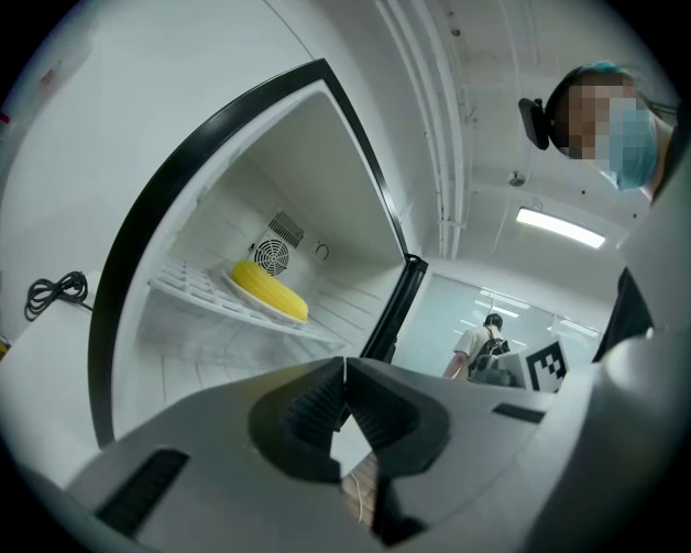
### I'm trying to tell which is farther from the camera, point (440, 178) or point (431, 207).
Point (431, 207)

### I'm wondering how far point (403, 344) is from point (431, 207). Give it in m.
Roughly 2.38 m

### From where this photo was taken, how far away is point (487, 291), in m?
Roughly 2.37 m

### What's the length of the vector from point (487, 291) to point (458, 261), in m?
Roughly 0.77 m

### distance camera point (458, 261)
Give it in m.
Roughly 2.64 m

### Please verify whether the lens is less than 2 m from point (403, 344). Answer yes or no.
No

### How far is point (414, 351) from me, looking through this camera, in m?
Roughly 2.63 m

